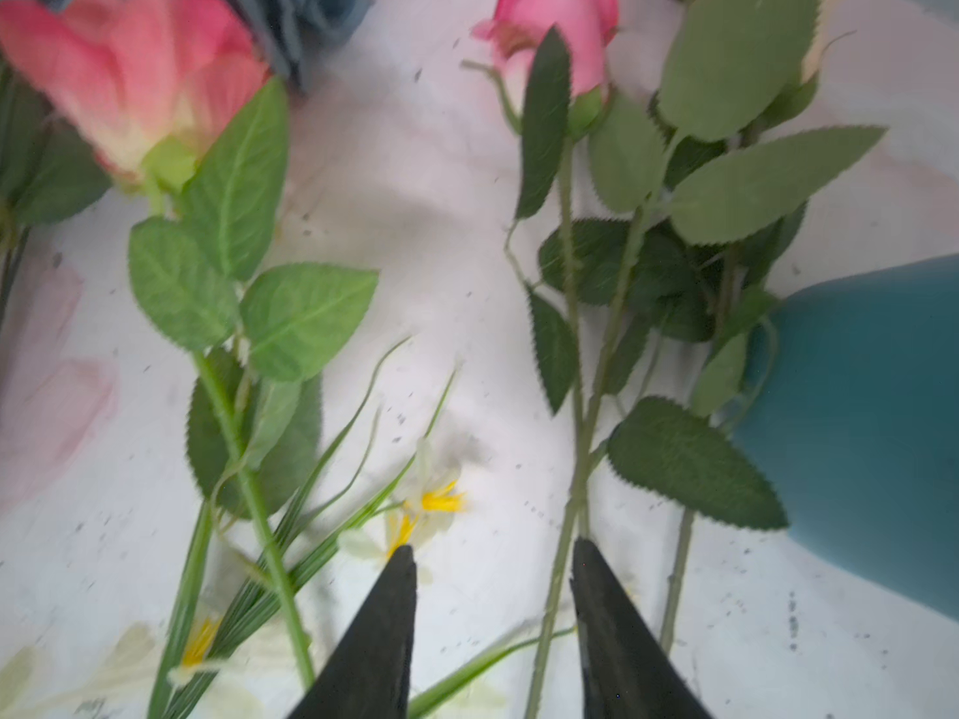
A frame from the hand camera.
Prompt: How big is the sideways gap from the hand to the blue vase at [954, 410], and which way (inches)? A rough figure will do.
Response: Right: 4 inches

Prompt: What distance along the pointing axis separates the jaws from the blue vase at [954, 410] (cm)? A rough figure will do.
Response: ~1 centimetre

